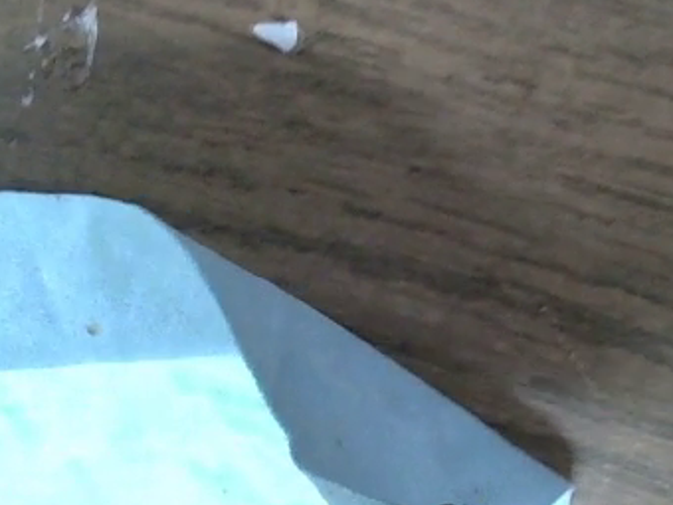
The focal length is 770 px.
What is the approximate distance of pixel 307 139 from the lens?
138 millimetres

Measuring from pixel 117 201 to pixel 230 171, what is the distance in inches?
0.92

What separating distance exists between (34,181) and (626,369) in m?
0.115

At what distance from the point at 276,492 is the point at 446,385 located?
3.9 centimetres

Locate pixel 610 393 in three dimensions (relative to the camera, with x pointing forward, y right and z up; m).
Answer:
(0.128, 0.047, -0.024)

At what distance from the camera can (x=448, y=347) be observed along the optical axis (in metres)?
0.135

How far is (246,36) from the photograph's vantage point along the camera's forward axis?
0.456 ft

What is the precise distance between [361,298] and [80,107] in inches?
2.51

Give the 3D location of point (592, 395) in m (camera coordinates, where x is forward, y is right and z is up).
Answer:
(0.129, 0.044, -0.025)

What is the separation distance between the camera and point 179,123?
145mm

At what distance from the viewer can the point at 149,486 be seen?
155mm

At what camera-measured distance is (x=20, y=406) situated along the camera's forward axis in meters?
0.160

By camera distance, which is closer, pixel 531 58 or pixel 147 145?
pixel 531 58

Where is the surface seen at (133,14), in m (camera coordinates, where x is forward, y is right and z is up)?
(0.145, -0.036, 0.043)

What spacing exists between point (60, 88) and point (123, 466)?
0.074 m

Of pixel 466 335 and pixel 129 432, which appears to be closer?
pixel 466 335

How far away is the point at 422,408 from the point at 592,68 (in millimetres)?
63

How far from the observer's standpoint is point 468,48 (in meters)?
0.128

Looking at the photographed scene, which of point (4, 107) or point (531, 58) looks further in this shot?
point (4, 107)

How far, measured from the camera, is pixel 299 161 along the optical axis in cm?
13.9

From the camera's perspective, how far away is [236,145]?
5.60 inches
